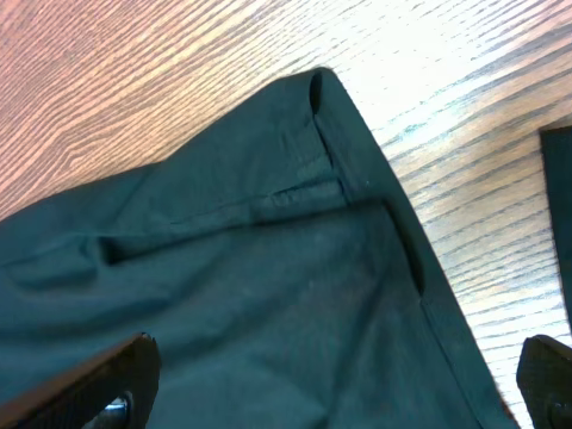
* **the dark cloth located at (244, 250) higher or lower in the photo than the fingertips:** higher
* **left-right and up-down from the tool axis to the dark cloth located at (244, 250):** 6.4 centimeters to the left / 6.0 centimeters down
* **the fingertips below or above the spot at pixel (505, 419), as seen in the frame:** above
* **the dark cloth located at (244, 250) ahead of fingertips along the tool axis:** 15.4 centimeters
